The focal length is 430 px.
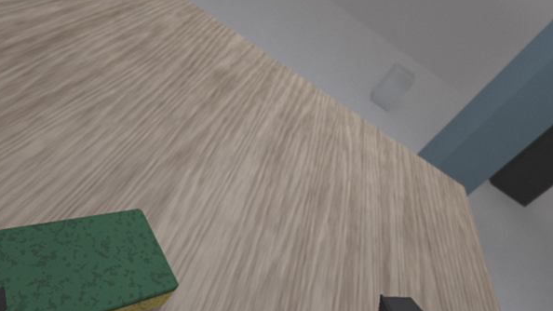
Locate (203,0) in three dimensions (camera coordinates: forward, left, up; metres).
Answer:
(2.563, 0.434, 0.920)

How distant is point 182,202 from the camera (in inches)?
15.00

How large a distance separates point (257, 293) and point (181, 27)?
0.42 metres

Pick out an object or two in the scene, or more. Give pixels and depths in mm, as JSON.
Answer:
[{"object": "sponge", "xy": [74, 270], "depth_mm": 257}]

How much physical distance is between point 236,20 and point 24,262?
2531 mm

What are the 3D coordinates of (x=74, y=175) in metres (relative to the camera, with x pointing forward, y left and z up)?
(0.340, 0.160, -0.016)

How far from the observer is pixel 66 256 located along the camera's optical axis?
0.26 m

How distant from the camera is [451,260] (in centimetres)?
56.6

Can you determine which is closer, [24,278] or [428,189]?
[24,278]

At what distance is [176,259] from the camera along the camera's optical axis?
33.5cm

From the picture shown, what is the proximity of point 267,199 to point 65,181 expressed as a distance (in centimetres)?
19.6

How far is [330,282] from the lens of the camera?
1.348 feet

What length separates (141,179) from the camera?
37.5 centimetres

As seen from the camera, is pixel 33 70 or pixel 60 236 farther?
pixel 33 70

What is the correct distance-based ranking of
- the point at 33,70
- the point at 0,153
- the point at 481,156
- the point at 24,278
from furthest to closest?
the point at 481,156 → the point at 33,70 → the point at 0,153 → the point at 24,278

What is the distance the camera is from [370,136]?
71.6 cm

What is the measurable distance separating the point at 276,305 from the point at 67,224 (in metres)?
0.18

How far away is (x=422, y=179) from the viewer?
2.309 ft
